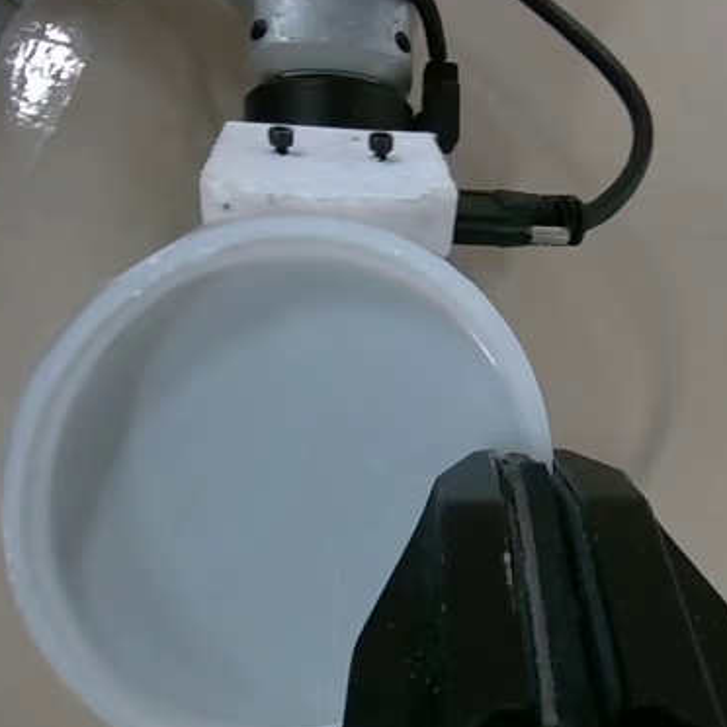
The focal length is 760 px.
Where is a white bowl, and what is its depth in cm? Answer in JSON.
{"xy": [233, 436], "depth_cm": 10.6}
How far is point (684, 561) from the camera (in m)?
0.071
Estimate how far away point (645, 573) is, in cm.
6.7
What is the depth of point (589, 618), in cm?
6.4
